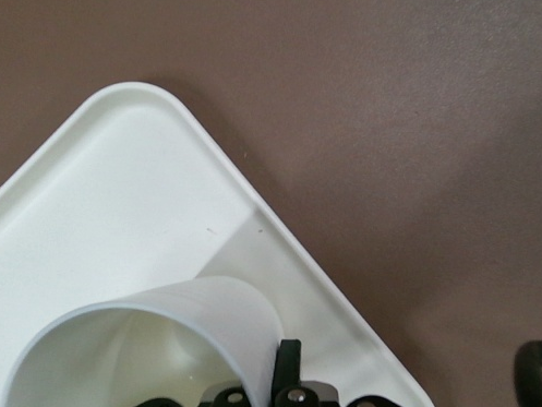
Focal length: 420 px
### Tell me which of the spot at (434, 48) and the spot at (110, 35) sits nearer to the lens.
the spot at (434, 48)

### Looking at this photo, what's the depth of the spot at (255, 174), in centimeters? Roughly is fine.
19 cm

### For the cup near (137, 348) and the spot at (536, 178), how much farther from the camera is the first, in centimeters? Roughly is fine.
3 cm

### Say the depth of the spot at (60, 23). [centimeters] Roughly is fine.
21 cm

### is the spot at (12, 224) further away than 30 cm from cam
no

